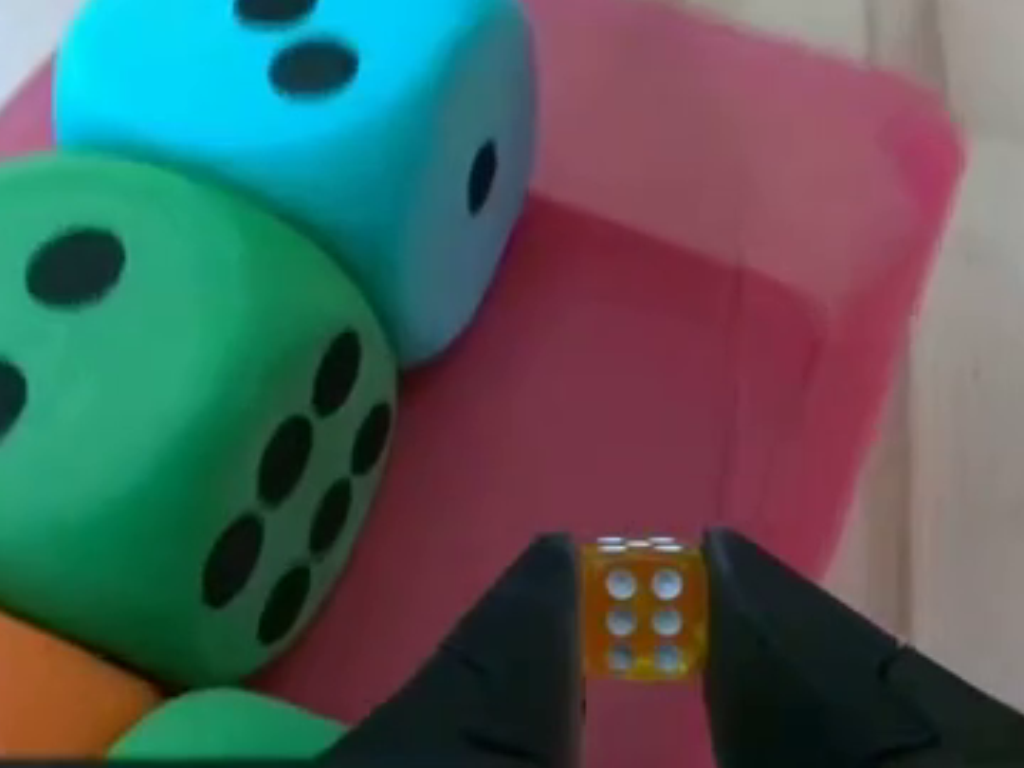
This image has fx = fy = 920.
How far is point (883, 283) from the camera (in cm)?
24.5
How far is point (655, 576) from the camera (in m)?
0.101
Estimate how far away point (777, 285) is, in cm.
24.4
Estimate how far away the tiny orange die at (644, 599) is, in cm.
10.4
